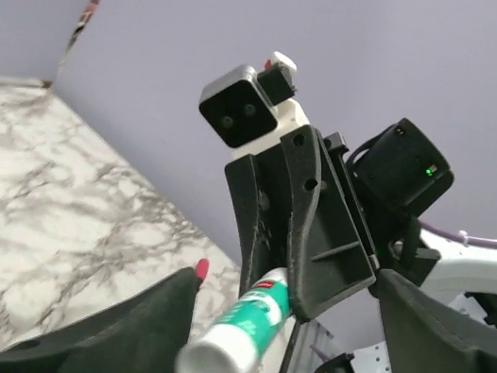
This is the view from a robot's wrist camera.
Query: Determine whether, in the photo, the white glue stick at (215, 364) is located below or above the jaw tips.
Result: below
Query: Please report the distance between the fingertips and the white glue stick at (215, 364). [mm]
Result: 57
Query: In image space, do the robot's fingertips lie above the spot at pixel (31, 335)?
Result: yes
